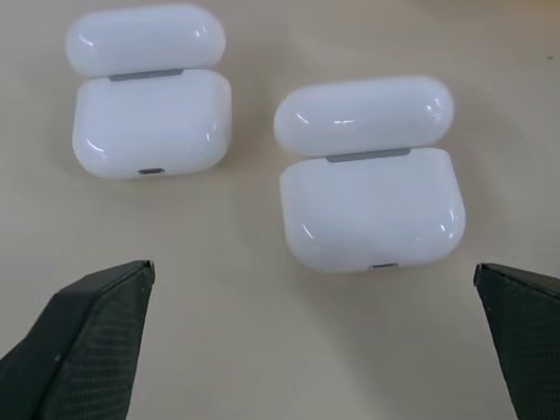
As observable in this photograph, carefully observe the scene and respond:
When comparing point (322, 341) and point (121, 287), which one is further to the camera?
point (322, 341)

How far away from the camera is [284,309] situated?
0.461 ft

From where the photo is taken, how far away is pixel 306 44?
0.190m

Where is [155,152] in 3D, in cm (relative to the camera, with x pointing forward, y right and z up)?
(15.8, -4.1, 1.9)

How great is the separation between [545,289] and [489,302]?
0.017 meters

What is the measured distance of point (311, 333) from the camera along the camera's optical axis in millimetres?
137

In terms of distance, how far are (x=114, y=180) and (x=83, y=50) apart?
44 millimetres

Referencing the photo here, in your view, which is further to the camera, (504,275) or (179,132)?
(179,132)

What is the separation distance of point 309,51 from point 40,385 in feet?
0.523

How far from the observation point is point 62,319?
6.8 centimetres

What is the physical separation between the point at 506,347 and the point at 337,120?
7.9 cm

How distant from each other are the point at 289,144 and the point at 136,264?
6.7cm

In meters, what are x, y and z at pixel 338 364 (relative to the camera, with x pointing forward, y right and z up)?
(0.131, 0.016, -0.043)

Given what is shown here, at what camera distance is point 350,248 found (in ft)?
0.440

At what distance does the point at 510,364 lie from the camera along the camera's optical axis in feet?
0.277

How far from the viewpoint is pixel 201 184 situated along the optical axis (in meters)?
0.164

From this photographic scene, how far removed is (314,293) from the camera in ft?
0.469

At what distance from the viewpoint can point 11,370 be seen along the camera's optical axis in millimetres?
60

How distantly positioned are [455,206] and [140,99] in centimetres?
10.5

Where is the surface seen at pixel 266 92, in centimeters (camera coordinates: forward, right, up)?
(18.2, -0.5, 4.4)
